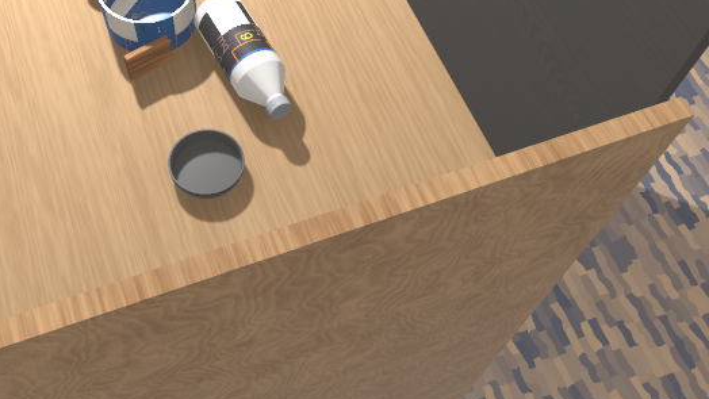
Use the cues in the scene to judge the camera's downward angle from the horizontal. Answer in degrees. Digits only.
61
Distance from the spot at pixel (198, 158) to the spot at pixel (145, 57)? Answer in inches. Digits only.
6.1
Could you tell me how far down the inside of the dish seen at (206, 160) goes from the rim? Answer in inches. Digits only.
0.7
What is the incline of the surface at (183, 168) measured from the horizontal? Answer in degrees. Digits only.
0
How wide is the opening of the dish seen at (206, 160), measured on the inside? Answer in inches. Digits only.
3.5
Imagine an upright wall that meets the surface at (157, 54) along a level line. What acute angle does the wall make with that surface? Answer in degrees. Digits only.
1
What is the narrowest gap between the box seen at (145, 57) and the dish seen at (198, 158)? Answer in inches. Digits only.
4.8
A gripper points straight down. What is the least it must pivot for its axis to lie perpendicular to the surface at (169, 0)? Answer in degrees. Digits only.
0
